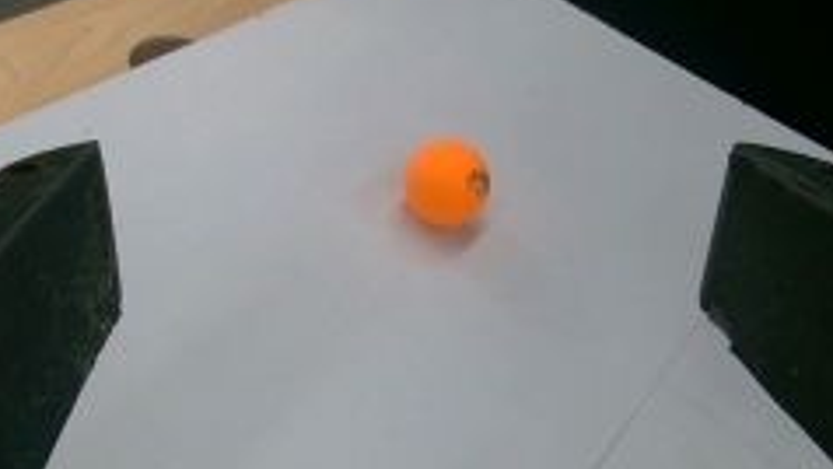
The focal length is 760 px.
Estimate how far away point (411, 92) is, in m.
0.433
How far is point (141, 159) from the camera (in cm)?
36.0
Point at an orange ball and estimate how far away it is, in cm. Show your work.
Location: (449, 180)
Opposite edges: (448, 141), (448, 225)
Size in the image = 225 - 141 = 84 px
Real size ≈ 3.8 cm
Distance = focal length · real size / size in the image = 760 · 3.8 / 84 = 34.4 cm
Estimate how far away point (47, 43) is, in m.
0.440
